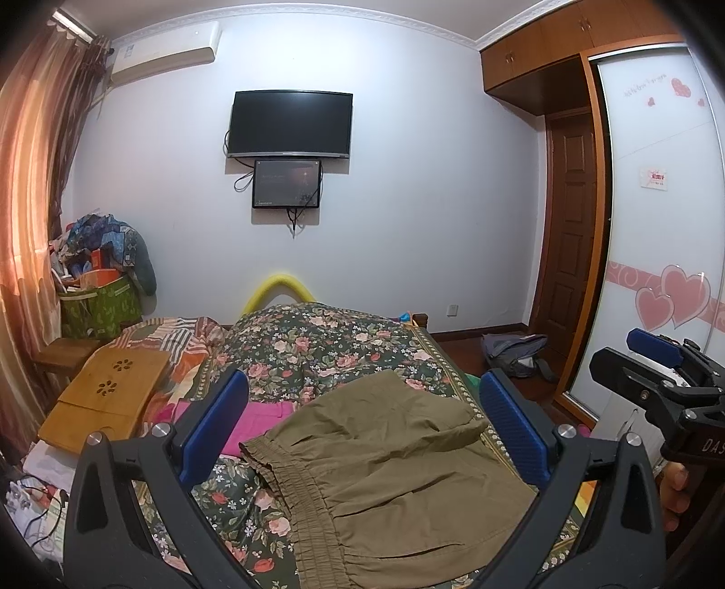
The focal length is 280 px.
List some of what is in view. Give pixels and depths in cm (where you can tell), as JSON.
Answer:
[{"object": "floral bedspread", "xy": [317, 345], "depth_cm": 80.7}, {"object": "television", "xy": [289, 123], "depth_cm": 136.7}, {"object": "olive pants", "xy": [389, 475], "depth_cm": 33.0}, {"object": "wooden lap tray", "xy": [108, 393]}]

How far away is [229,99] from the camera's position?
1.273 m

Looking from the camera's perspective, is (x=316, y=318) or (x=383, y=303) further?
(x=383, y=303)

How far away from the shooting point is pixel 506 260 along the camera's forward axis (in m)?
2.116

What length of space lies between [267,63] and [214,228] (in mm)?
1142

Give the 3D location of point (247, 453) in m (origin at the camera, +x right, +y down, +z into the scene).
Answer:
(-0.199, 0.273, 0.385)

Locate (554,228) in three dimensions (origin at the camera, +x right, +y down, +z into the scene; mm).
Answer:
(1618, -546, 1930)

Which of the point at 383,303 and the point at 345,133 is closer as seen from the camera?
the point at 345,133

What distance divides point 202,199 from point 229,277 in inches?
20.67

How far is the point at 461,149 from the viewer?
1.755 metres

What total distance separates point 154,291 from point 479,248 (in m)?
2.342

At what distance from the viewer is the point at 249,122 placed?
130.3 centimetres

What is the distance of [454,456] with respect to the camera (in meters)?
0.403

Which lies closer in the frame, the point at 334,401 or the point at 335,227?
the point at 334,401

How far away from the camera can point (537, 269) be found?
2.159 m

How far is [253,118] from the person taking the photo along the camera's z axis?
1.302m

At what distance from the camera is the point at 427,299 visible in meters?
2.004

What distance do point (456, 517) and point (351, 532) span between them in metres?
0.131
